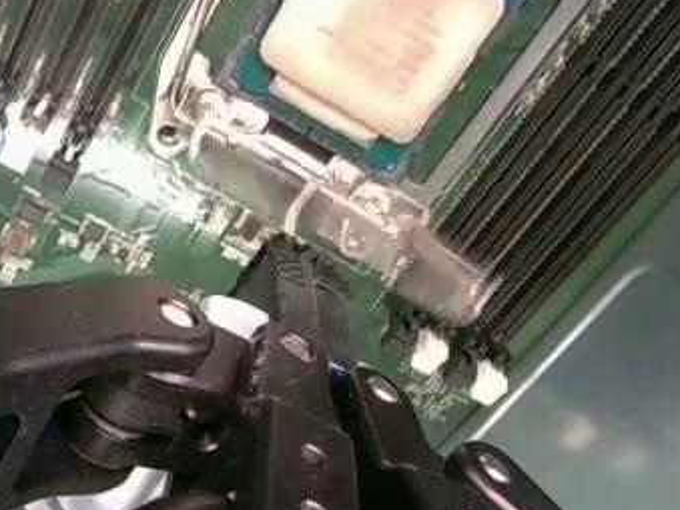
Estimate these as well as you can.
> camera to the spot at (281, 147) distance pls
About 19 cm.
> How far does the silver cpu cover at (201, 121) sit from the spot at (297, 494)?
About 12 cm.
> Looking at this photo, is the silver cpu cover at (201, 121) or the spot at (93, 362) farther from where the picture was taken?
The silver cpu cover at (201, 121).
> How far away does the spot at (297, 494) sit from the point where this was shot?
About 8 cm.
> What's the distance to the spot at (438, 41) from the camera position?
About 18 cm.
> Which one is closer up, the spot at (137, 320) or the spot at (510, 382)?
The spot at (137, 320).
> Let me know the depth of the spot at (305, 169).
About 20 cm.
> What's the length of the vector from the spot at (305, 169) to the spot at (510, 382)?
About 9 cm.
